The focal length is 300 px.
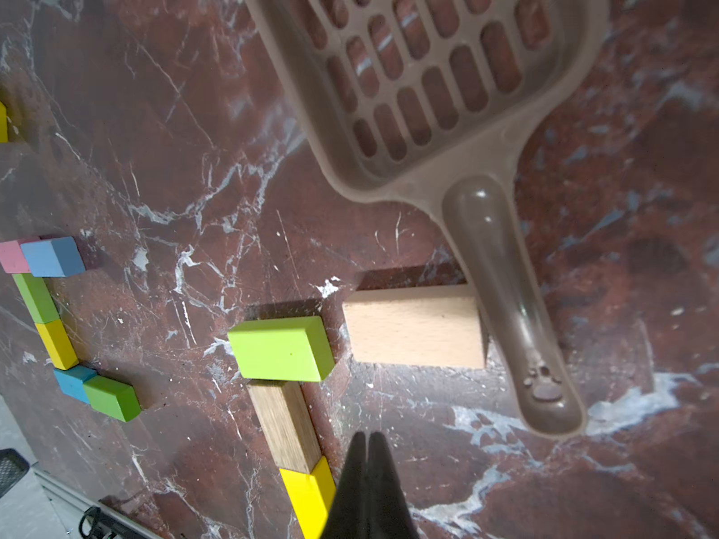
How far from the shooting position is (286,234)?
0.16 m

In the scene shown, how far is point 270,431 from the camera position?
0.19 meters

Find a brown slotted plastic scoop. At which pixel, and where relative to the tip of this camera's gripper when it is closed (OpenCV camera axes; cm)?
(436, 94), offset (2.5, -11.1, 1.5)

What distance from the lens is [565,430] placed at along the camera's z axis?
107 mm

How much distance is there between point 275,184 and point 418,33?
87 millimetres

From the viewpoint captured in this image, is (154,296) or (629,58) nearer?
(629,58)

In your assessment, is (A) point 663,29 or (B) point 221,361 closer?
(A) point 663,29

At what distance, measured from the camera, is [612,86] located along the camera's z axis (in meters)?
0.09

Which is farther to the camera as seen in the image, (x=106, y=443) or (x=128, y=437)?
(x=106, y=443)

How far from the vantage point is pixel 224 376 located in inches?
8.81

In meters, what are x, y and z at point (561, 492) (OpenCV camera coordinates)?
(0.092, 0.094, 0.135)

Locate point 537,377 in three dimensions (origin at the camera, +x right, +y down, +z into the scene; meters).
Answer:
(0.067, 0.038, 0.112)

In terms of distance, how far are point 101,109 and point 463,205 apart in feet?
0.76

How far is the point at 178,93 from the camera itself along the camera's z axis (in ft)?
0.54

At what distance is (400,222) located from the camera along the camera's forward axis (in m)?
0.13

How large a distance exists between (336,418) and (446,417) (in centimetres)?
6.9

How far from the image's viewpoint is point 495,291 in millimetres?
103

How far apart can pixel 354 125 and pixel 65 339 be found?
0.38m
